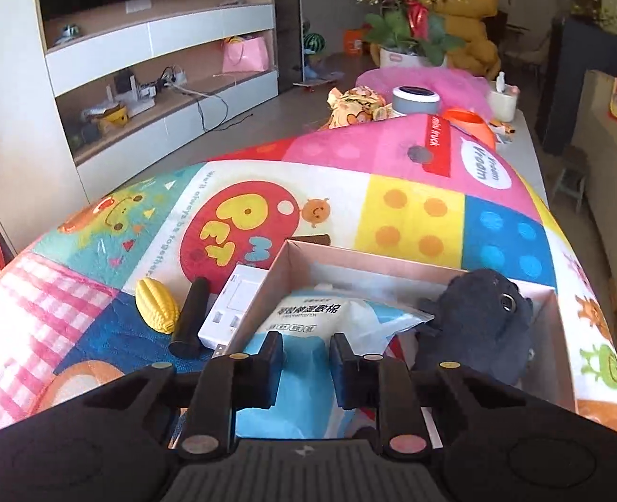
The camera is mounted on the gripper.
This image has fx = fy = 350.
range to pixel <535, 119> (inches)	88
est. distance pixel <529, 213> to pixel <324, 281> (inches)	10
pixel <119, 103> depth beyond pixel <529, 213> (inches)	46
far object pixel <324, 281> vs pixel <210, 145>	pixel <210, 145>
depth at pixel <55, 313> (inches)	11
estimated 3D distance, pixel <535, 119> to pixel <119, 103> (inches)	112
